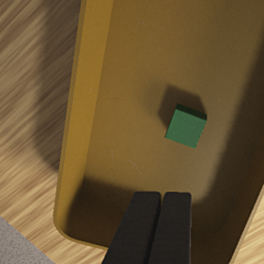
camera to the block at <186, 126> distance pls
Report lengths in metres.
The block at <186, 126> is at a depth of 0.247 metres.
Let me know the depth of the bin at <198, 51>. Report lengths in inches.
From the lens, the bin at <198, 51> is about 9.4 inches away.
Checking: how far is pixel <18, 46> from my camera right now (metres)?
The z-distance from the camera to pixel <18, 46> is 0.285 metres.
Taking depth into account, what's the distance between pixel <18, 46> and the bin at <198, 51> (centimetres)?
The distance of pixel <18, 46> from the bin at <198, 51> is about 16.5 centimetres.
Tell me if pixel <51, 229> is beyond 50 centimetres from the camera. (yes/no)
no
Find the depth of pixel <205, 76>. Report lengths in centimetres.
The distance from the camera to pixel <205, 76> is 24.5 centimetres.
